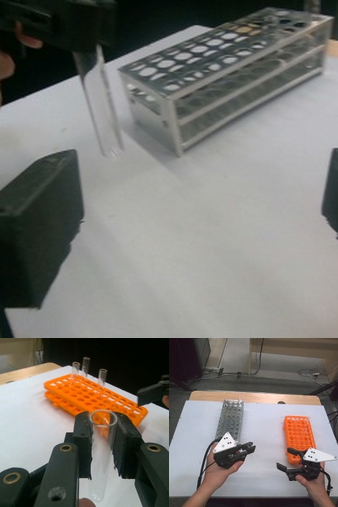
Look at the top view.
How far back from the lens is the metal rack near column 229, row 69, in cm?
The metal rack near column 229, row 69 sits about 30.8 cm away.
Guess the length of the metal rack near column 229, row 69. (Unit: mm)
258 mm or so.
